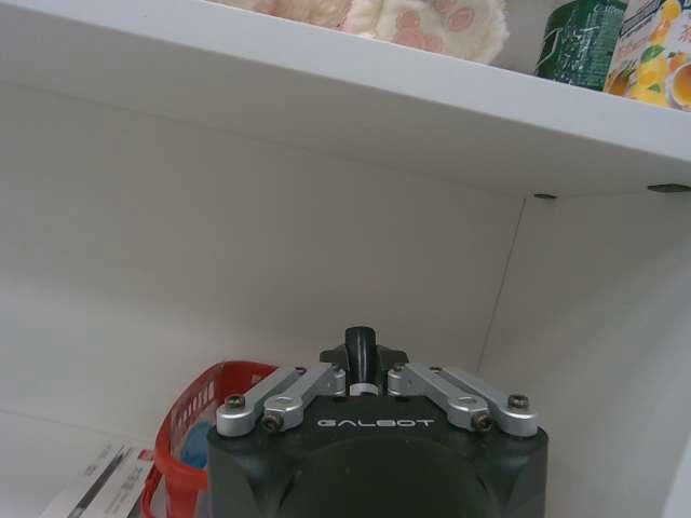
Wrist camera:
Query: camera to pixel [61, 25] distance pls
Answer in cm. Round it. Answer in JSON.
Result: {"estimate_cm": 17}
Query: camera to pixel [254, 288] distance pls
Answer in cm. Round it. Answer in JSON.
Result: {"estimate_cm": 41}
Query: camera to pixel [633, 313] distance pls
Answer in cm. Round it. Answer in JSON.
Result: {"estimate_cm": 23}
Query: camera to pixel [141, 132] distance pls
Answer in cm. Round it. Answer in JSON.
Result: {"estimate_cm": 40}
Query: camera to pixel [640, 468] distance pls
Answer in cm. Round it. Answer in JSON.
Result: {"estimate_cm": 20}
Query: camera to pixel [566, 326] distance pls
Answer in cm. Round it. Answer in JSON.
Result: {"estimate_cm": 29}
Query: What distance is pixel [593, 431] from the camera at? Answer in cm. Round it. Answer in JSON.
Result: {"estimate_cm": 24}
Query: How far does pixel [633, 313] sit from pixel [61, 25]? Answer in cm. Round it. Answer in JSON.
Result: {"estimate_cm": 31}
